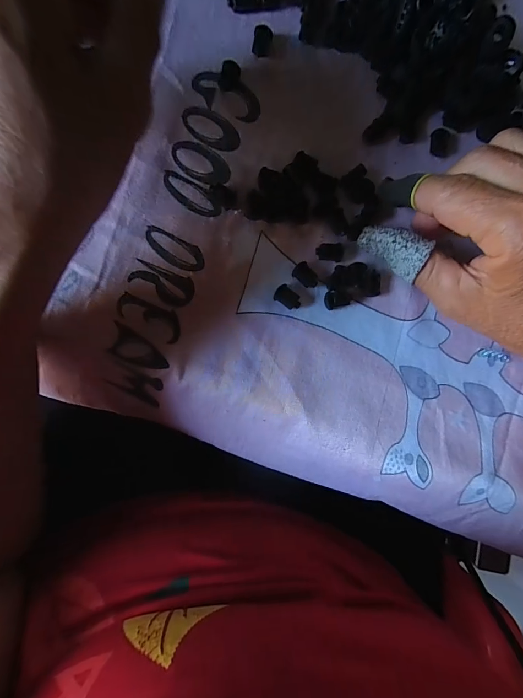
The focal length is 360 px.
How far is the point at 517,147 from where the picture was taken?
0.566 feet

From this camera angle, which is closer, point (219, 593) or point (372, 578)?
point (219, 593)

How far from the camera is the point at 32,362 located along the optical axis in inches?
7.22

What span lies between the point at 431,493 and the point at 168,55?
0.984 feet

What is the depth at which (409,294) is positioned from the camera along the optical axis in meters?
0.22

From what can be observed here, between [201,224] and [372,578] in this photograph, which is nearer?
[201,224]

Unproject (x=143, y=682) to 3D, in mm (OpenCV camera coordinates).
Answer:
(-43, 122, 131)

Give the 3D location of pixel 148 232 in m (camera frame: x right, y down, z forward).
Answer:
(-0.063, -0.064, 0.199)

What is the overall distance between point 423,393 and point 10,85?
232mm

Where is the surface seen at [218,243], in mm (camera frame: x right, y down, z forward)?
(-25, -60, 204)

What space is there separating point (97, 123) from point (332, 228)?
132 mm

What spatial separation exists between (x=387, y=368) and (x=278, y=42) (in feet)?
0.67

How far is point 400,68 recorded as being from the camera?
215mm

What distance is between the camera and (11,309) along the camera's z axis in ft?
0.43

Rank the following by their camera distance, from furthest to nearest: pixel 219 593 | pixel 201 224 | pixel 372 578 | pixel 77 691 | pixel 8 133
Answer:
1. pixel 372 578
2. pixel 201 224
3. pixel 219 593
4. pixel 77 691
5. pixel 8 133

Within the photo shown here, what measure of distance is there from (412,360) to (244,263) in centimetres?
11.7

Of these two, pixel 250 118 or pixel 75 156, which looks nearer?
pixel 75 156

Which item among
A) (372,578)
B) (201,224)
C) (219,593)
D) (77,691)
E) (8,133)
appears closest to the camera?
(8,133)

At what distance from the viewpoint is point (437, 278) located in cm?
19.1

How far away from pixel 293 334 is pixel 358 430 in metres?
0.07

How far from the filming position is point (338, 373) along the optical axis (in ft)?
0.69

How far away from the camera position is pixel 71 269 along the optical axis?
0.19 meters

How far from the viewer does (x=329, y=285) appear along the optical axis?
0.688 ft
